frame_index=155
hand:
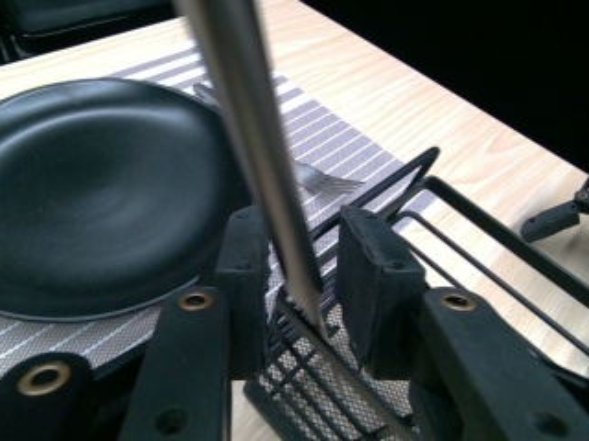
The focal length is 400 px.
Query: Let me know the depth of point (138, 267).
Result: 9.4 inches
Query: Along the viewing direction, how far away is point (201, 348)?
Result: 2.3 inches
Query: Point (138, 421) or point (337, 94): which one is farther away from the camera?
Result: point (337, 94)
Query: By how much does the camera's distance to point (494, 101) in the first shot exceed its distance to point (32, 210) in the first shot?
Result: 32.5 inches
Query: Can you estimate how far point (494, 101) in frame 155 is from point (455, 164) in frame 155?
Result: 33.3 inches
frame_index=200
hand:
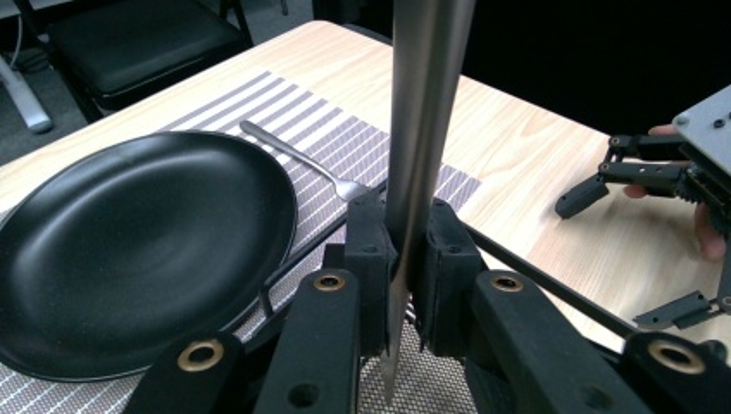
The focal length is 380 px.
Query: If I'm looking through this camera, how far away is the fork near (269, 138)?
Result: 14.1 inches
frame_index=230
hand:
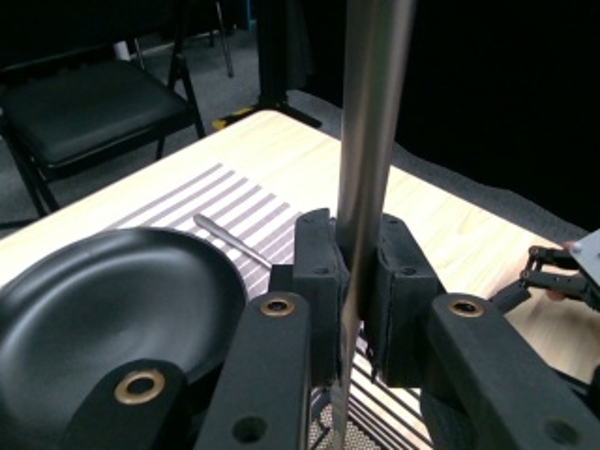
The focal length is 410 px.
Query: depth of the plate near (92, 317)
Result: 13.6 inches
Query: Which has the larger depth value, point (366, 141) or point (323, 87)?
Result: point (323, 87)
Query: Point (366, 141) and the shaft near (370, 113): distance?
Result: 0.2 inches
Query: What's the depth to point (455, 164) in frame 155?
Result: 14.4 inches
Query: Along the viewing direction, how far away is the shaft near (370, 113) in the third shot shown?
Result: 2.7 inches
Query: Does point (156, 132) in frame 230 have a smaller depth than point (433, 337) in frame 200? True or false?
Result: false
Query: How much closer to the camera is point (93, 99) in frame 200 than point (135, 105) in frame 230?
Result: 8.3 inches
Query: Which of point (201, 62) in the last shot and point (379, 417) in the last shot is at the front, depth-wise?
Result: point (379, 417) in the last shot
